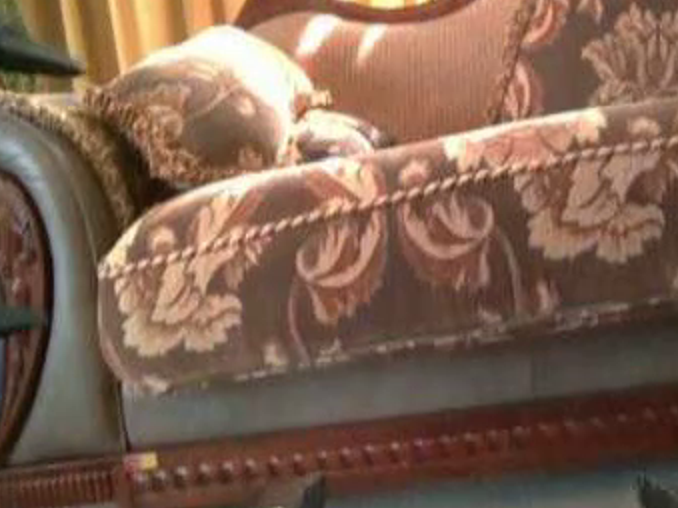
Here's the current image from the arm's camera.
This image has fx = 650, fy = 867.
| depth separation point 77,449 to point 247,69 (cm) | 19.1 |
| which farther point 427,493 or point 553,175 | point 427,493 |
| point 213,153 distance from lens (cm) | 114.7 |
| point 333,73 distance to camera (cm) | 181.5 |
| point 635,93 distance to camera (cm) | 133.9 |
